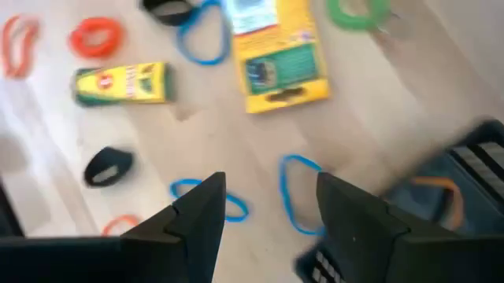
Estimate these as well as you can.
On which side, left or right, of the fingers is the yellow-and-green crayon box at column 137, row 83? left
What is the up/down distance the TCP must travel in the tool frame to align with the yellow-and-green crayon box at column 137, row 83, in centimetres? 2.1 up
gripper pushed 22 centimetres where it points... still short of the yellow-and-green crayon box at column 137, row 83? No
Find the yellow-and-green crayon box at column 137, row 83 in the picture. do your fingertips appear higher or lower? Lower
